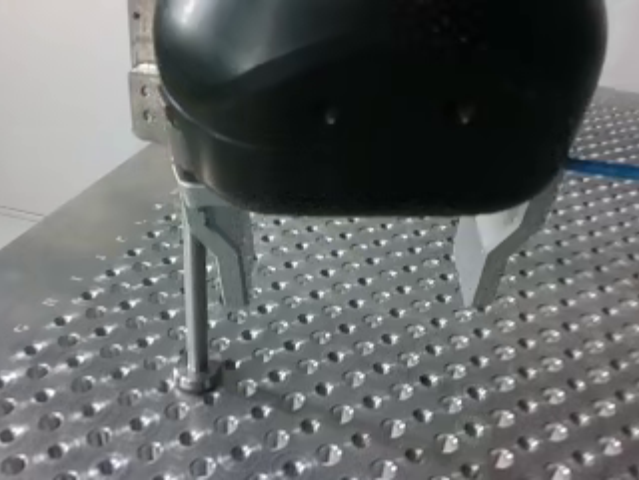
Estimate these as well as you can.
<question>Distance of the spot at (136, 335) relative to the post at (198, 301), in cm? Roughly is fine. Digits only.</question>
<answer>6</answer>
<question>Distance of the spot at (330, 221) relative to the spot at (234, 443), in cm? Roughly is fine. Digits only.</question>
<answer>17</answer>
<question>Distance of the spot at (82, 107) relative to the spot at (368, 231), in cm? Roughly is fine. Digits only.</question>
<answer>123</answer>
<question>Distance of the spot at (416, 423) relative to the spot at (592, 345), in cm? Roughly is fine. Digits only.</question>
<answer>11</answer>
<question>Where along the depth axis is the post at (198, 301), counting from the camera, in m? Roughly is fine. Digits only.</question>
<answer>0.22</answer>
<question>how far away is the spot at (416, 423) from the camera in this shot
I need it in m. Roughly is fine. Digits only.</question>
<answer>0.23</answer>
